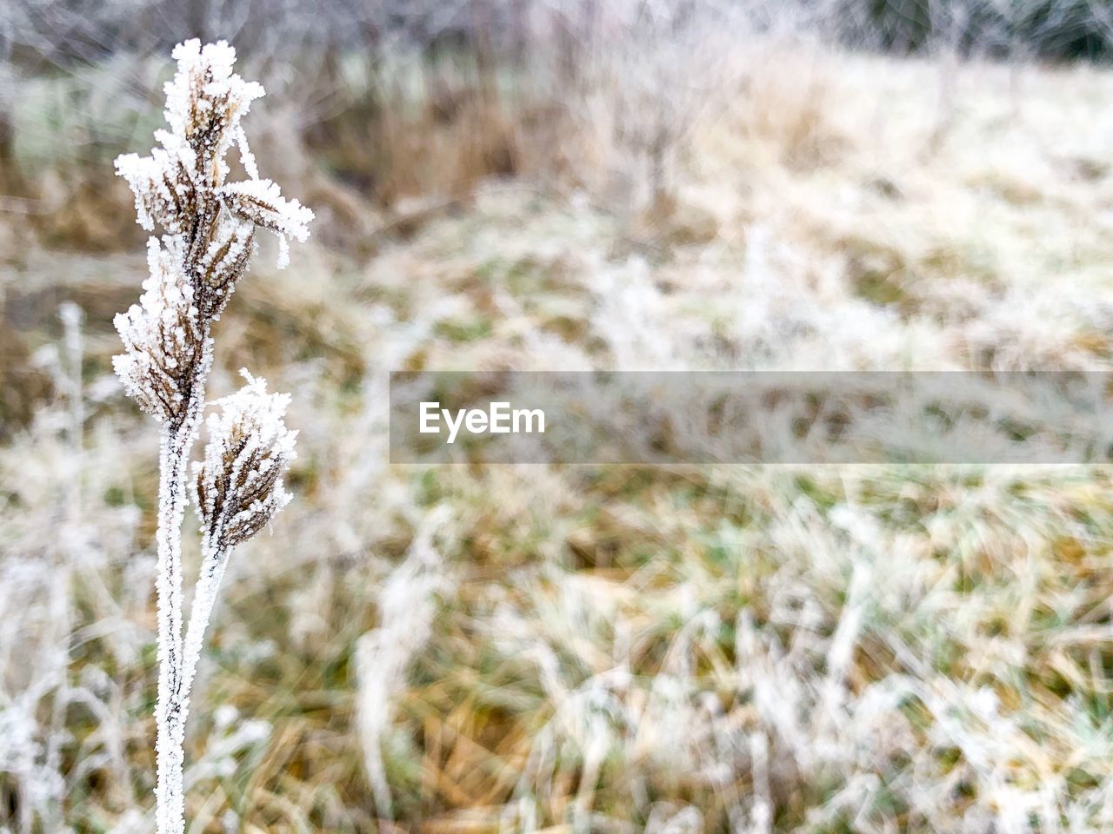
need width of the frosted plant stem at [202, 610]
Report lengths in mm. ~3 mm.
Before I do anything, I need to know how wide the frost-covered seed head at [194, 227] is. Report lengths in mm. ~20 mm.
What's the overall length of the frost-covered seed head at [194, 227], in mm? ~46 mm.
From the image, estimate how long the frosted plant stem at [202, 610] really is. Report lengths in mm. ~23 mm.
